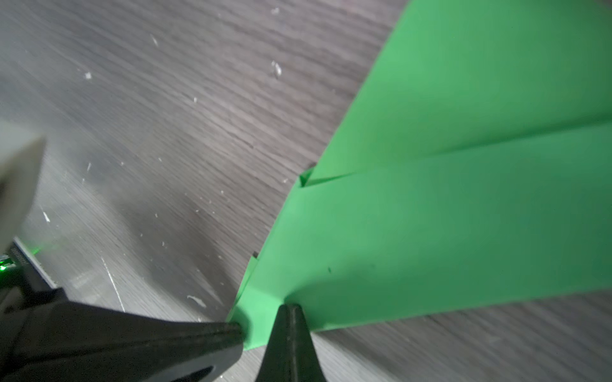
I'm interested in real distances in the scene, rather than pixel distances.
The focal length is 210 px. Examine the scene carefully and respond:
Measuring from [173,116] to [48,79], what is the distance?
0.117 metres

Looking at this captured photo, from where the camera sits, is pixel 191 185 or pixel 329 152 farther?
pixel 191 185

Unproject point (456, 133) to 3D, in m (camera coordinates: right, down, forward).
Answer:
(0.042, -0.014, 0.055)

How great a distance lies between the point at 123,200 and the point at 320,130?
0.136 meters

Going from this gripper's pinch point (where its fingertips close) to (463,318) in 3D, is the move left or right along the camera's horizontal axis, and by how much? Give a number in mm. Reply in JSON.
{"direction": "right", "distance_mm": 54}

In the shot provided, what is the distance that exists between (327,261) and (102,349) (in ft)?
0.288

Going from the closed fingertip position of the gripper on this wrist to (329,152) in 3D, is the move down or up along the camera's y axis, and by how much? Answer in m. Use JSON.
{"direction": "up", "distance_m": 0.063}

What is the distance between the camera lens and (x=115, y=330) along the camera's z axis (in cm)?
8.4

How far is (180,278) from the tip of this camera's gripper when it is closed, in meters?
0.076

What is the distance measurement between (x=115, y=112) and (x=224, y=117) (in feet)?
0.250

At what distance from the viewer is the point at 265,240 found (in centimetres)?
9.3

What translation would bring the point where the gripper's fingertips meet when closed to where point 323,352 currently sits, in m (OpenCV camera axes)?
(0.015, 0.016, 0.000)

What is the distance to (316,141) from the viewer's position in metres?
0.072

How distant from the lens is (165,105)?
0.098 metres

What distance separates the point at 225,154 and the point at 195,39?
4.2 cm

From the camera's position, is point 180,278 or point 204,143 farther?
point 180,278

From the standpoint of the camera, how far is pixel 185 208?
111 millimetres

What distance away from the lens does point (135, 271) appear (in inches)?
6.05

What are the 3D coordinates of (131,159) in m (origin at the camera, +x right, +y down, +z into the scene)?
(-0.090, -0.018, 0.120)

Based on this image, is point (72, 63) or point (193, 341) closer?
point (193, 341)

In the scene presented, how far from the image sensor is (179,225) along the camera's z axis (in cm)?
11.7

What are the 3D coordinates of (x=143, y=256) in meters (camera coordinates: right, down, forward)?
(-0.100, 0.040, 0.143)

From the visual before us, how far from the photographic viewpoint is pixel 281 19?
6.6 centimetres

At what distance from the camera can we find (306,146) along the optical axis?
0.073m

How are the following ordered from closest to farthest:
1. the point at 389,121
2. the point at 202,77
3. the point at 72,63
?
the point at 389,121 < the point at 202,77 < the point at 72,63

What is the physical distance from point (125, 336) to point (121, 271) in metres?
0.103

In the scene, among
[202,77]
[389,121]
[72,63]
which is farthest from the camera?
[72,63]
